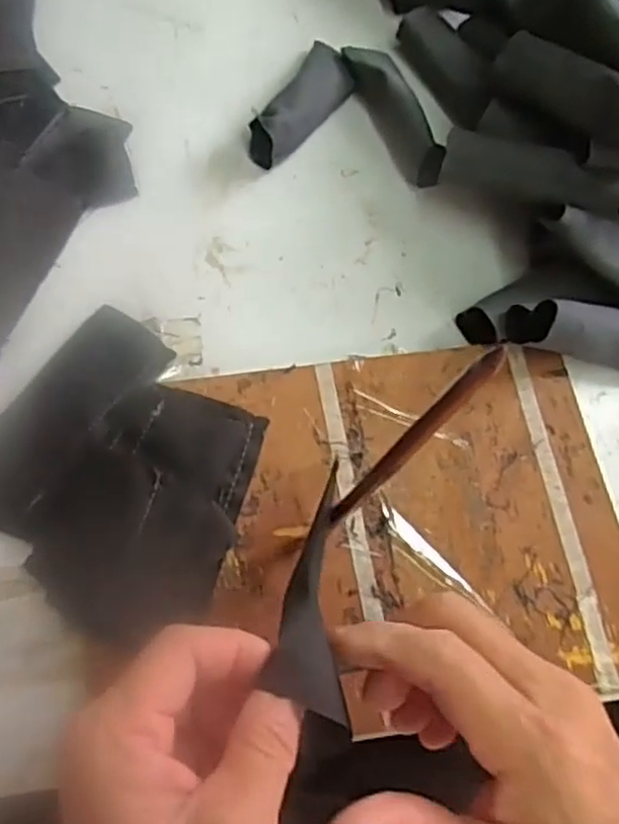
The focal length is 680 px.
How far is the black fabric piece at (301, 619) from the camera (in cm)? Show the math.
Edges: (334, 462), (346, 729)
Actual span ≈ 9.2 cm
Span in the image = √((346 − 334)² + (729 − 462)²) = 267 px
Distance from the camera = focal length × actual span / span in the image = 680 × 9.2 / 267 = 23.4 cm
